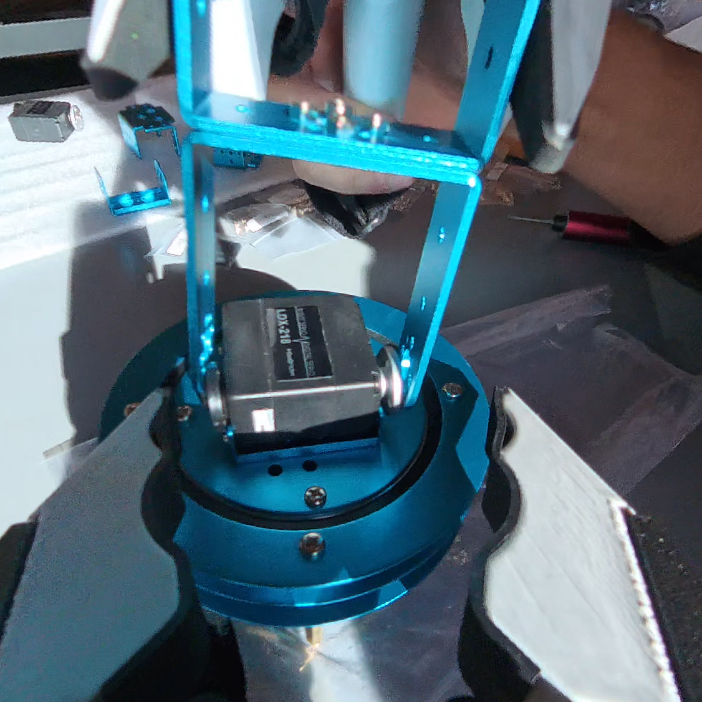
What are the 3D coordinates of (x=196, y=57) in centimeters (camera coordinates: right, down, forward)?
(-2.7, -4.8, 9.5)

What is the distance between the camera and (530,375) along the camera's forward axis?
28.2cm

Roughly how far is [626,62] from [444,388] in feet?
0.680

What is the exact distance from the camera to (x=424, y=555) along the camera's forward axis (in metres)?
0.118

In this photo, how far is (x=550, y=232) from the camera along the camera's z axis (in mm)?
403

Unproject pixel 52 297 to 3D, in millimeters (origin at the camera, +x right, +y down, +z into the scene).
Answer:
(-184, -29, 315)

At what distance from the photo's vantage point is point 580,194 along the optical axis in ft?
1.477

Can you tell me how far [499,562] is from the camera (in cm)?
7.5

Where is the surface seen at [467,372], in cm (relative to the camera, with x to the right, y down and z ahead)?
(3.9, 0.9, 16.9)

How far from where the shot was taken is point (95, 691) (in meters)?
0.054

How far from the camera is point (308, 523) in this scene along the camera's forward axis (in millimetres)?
121

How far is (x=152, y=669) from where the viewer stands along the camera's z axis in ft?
0.191

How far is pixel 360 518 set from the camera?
0.122 m
